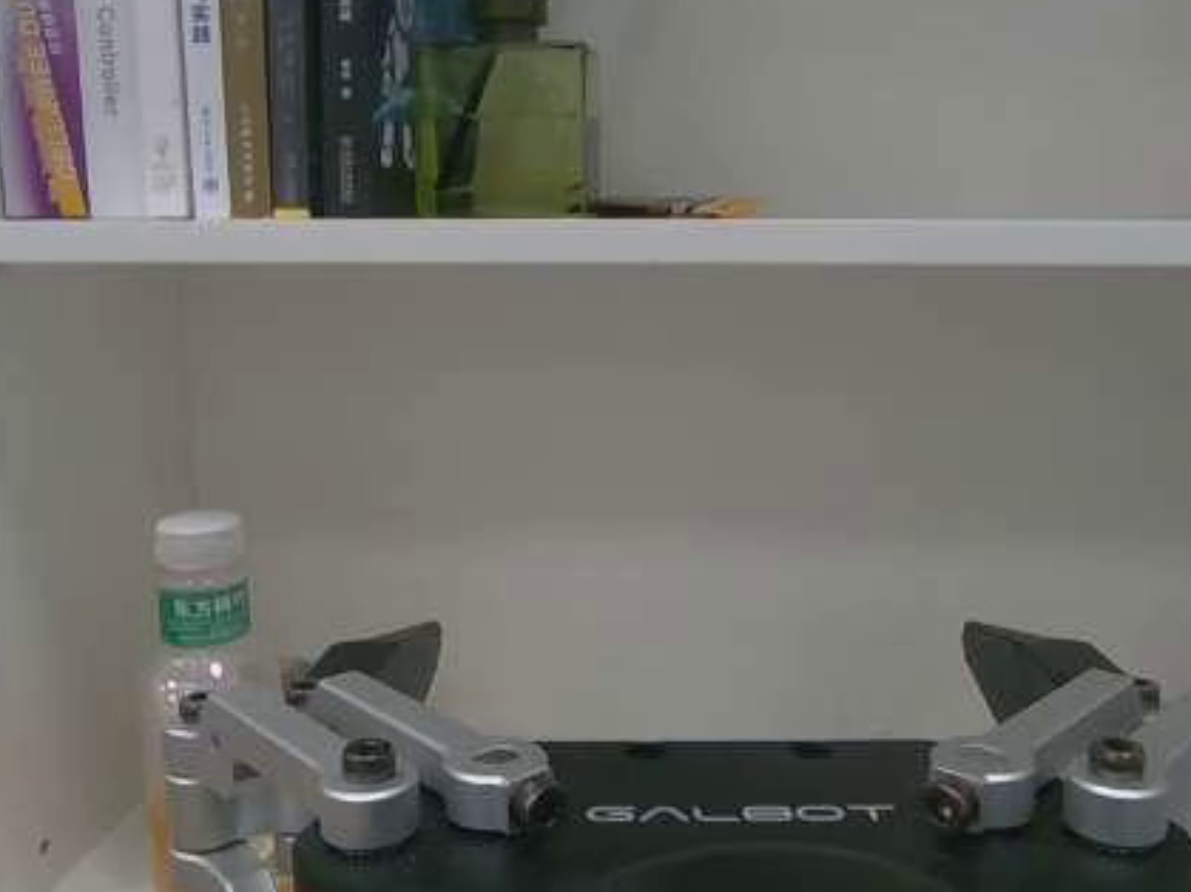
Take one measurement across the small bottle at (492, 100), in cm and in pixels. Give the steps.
Actual size ≈ 9.1 cm
Opposite edges: (416, 100), (592, 100)
Size in pixels = 592 - 416 = 176 px
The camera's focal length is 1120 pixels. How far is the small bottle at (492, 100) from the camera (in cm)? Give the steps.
Distance = focal length × actual size / size in pixels = 1120 × 9.1 / 176 = 57.9 cm
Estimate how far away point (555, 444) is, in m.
0.73
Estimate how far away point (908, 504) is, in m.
0.72
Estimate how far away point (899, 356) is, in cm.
71.0
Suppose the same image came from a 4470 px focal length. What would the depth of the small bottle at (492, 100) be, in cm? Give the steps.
Distance = focal length × actual size / size in pixels = 4470 × 9.1 / 176 = 231.1 cm
